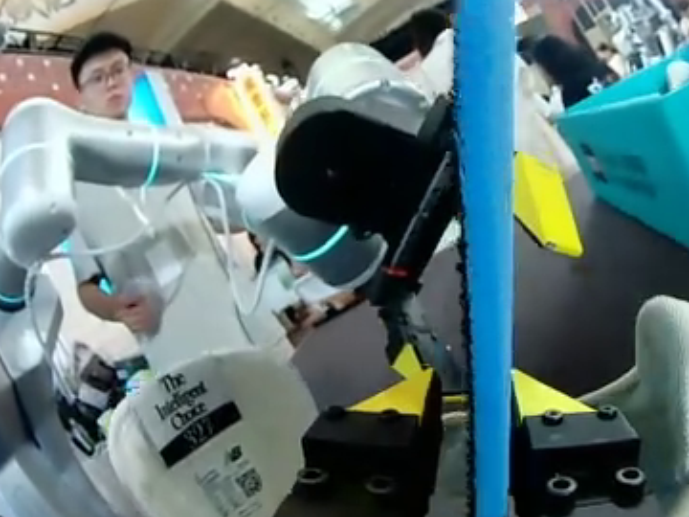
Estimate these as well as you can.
Could you work out the distance between the spot at (198, 62) and the spot at (546, 148)? Use cm.
601.1 centimeters
dist the spot at (268, 370) to the spot at (477, 207)? Use cm.
10.9 centimeters
Estimate how far from the lens the spot at (546, 148) is. Use cm.
123.2 centimeters
